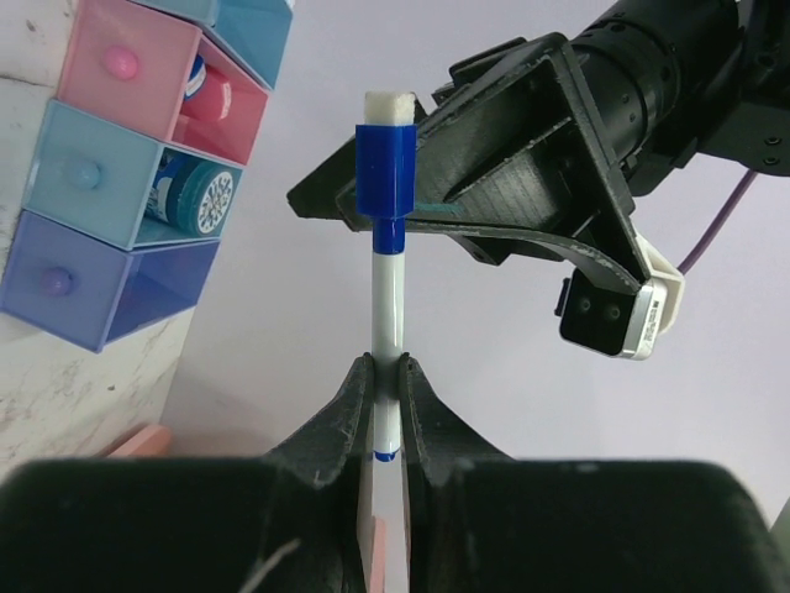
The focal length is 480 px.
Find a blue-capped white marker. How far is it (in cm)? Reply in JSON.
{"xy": [388, 135], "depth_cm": 11.4}
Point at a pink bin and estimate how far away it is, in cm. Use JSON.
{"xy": [132, 54], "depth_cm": 29.9}
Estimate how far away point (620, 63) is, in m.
0.199
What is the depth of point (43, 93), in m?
0.297
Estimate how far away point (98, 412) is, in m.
0.526
